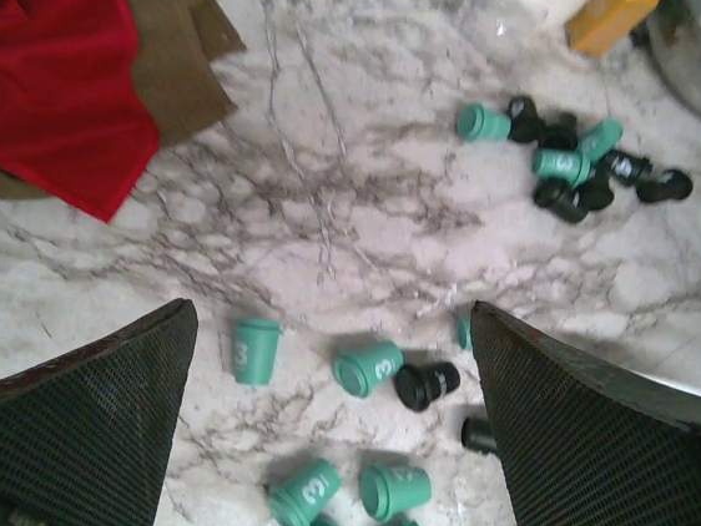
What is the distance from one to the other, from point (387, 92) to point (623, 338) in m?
0.314

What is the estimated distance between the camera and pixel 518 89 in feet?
1.662

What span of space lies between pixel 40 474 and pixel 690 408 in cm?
9.6

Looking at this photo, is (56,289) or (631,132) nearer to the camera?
(56,289)

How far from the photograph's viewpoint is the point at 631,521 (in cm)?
7.2

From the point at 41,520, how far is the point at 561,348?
0.325 feet

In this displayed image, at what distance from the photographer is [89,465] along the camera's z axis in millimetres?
86

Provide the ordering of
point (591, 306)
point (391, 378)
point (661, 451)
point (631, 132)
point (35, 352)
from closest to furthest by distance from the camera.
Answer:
point (661, 451) → point (35, 352) → point (391, 378) → point (591, 306) → point (631, 132)

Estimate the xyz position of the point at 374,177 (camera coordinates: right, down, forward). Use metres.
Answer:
(0.021, -0.075, 0.427)

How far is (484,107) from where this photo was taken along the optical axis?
444 mm

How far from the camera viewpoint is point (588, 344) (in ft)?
1.438

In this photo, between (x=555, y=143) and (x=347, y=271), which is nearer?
(x=347, y=271)

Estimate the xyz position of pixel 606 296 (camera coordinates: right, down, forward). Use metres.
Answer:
(0.239, 0.031, 0.460)

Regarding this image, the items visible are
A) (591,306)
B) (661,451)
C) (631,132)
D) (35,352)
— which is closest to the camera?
(661,451)

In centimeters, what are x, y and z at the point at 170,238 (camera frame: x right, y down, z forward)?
(-13.5, -1.8, 36.2)

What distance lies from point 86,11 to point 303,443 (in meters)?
0.353

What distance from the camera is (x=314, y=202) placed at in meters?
0.404

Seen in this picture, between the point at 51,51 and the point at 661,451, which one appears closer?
the point at 661,451

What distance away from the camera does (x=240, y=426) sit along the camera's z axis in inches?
13.33

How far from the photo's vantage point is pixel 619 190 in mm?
503

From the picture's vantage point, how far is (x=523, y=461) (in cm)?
10.8

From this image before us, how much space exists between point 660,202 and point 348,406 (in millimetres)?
380

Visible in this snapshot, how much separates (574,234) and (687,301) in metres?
0.135
